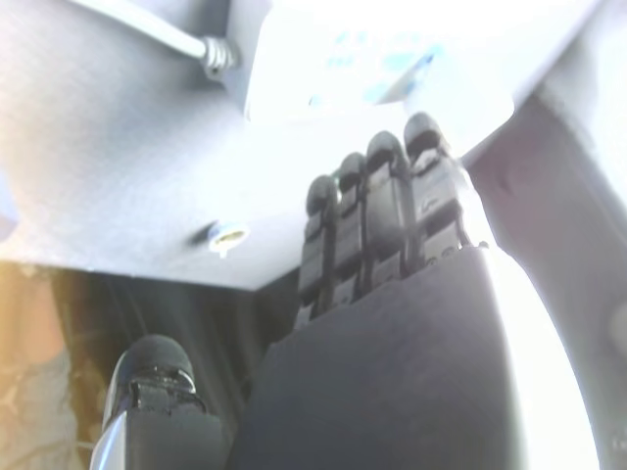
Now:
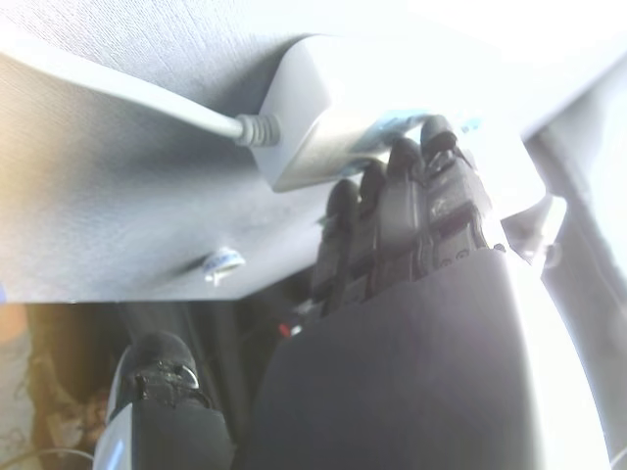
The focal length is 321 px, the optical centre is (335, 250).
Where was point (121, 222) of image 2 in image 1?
[121, 173]
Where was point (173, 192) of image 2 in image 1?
[164, 139]
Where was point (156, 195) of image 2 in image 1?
[148, 141]
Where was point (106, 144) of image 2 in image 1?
[94, 76]
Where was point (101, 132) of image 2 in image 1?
[87, 62]
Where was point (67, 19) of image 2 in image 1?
out of view
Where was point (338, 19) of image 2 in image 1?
out of view
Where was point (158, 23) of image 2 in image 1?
out of view
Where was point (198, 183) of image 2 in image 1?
[185, 129]
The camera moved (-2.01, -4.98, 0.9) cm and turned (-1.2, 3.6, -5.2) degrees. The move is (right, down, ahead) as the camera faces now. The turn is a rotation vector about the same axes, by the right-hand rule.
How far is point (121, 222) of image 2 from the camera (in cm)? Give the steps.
Match in image 1: (121, 173)
Lens distortion: small
Without the rotation = (121, 173) rotated by (1.2, -3.6, 5.2) degrees = (98, 141)
Parallax in y = 141 − 222 = -81 px
Pixels from centre = 141 − 250 = -109 px
Depth = (focal length × move down − pixels from centre × move ahead) ÷ parallax = (321 × (-4.98) − (-109) × 0.9) ÷ (-81) = (-1598.58 − (-98.1)) ÷ (-81) = -1500.48 ÷ (-81) = 18.5 cm
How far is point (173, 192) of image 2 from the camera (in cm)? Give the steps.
Match in image 1: (164, 139)
Lens distortion: small
Without the rotation = (164, 139) rotated by (1.2, -3.6, 5.2) degrees = (147, 111)
Parallax in y = 111 − 192 = -81 px
Pixels from centre = 111 − 250 = -139 px
Depth = (focal length × move down − pixels from centre × move ahead) ÷ parallax = (321 × (-4.98) − (-139) × 0.9) ÷ (-81) = (-1598.58 − (-125.1)) ÷ (-81) = -1473.48 ÷ (-81) = 18.2 cm
